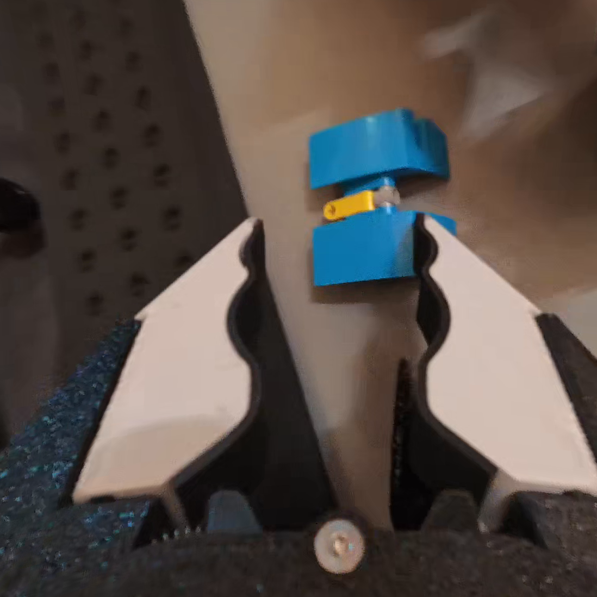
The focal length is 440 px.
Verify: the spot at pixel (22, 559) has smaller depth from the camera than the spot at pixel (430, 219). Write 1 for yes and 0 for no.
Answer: 1
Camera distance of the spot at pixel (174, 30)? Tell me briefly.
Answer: Along the camera's viewing axis, the spot at pixel (174, 30) is 0.214 m out.
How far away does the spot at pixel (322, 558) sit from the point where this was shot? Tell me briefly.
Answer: The spot at pixel (322, 558) appears at a camera distance of 0.054 m.
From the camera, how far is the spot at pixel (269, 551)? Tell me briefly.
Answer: In this image, the depth of the spot at pixel (269, 551) is roughly 0.054 m.
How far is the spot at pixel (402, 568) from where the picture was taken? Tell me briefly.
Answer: The spot at pixel (402, 568) is at a depth of 0.051 m.
